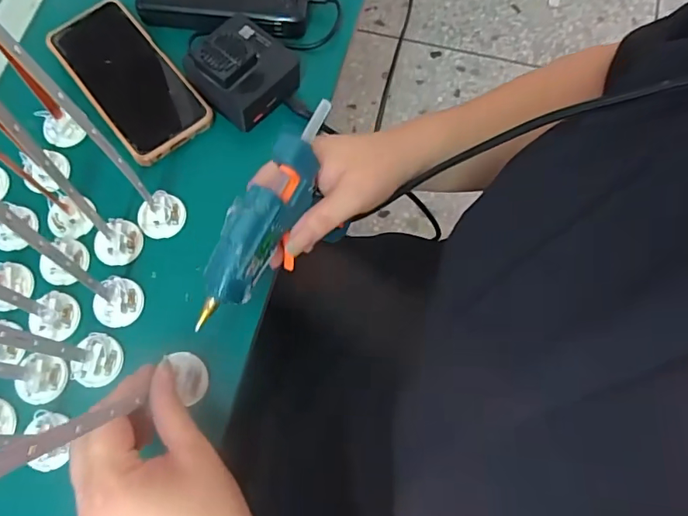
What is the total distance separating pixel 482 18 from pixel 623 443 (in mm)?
1461

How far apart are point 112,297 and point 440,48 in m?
1.272

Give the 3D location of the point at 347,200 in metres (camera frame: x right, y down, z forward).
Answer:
(-0.001, -0.038, 0.333)

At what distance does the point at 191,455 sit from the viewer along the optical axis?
244 mm

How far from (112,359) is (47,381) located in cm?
4.9

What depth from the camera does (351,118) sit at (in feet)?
4.238

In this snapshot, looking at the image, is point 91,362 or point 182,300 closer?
point 91,362

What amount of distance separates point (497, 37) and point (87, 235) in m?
1.330

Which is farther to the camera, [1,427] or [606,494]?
[1,427]

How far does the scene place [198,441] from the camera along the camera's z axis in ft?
0.830

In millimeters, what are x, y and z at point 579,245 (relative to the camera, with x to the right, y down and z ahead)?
(98, -5, 223)

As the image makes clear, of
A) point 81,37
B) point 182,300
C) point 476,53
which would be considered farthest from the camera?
point 476,53

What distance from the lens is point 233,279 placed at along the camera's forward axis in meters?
0.294

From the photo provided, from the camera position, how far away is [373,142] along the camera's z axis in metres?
0.353

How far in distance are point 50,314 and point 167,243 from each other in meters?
0.103

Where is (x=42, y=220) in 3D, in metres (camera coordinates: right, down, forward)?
(-0.255, -0.032, 0.379)

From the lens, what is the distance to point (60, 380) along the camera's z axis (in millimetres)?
338

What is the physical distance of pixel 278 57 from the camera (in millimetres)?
415

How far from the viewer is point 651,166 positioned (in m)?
0.215

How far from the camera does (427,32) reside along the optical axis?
4.589 ft

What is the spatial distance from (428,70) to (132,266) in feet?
3.835

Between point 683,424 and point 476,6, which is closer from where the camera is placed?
point 683,424

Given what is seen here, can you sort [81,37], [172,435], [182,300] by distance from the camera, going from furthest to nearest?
1. [81,37]
2. [182,300]
3. [172,435]
